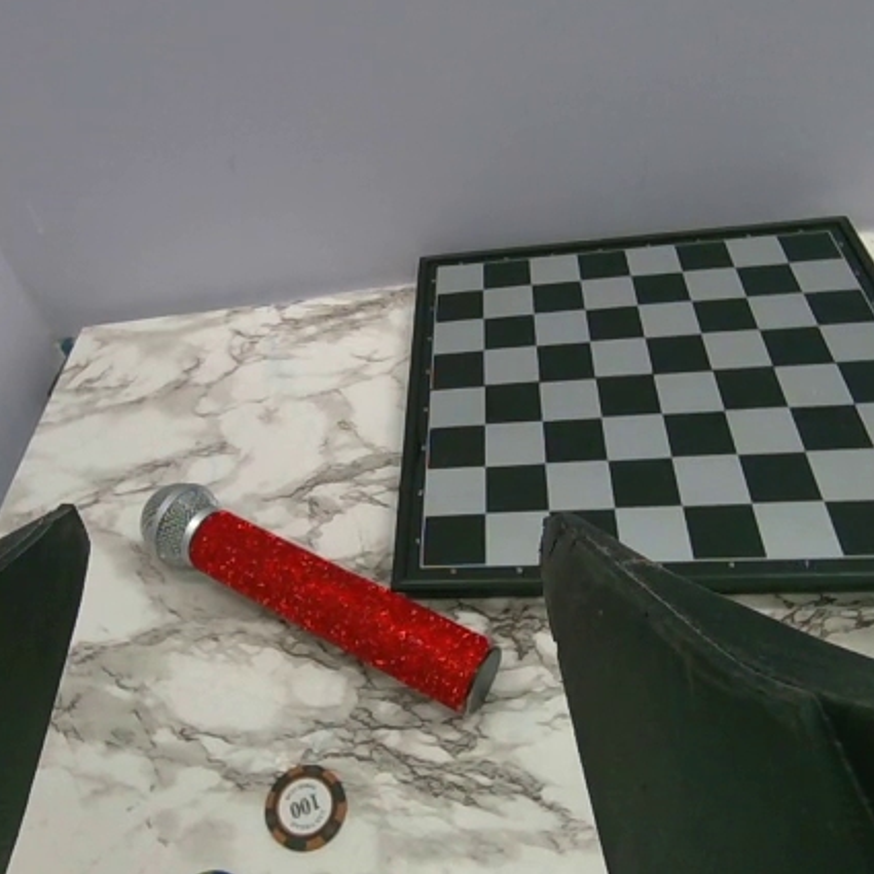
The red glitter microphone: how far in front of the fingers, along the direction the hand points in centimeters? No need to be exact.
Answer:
10
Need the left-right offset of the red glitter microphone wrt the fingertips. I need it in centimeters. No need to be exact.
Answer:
right by 2
